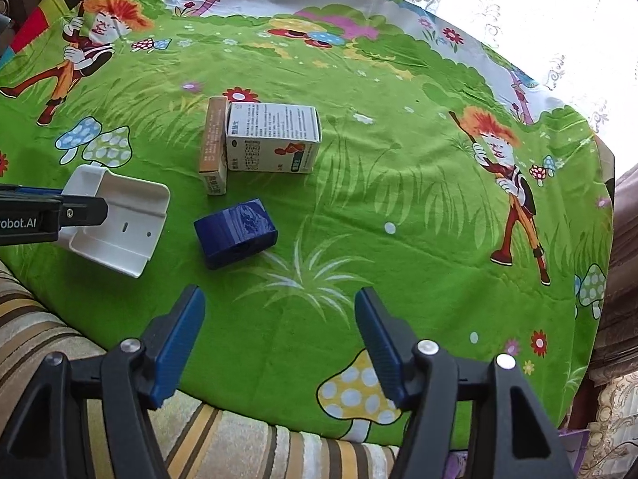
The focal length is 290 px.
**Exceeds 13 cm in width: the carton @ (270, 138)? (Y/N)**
N.

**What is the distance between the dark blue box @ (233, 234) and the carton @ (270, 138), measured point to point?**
~7.2 cm.

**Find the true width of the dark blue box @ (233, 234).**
~4.7 cm.

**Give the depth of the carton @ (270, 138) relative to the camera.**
~19.5 cm.

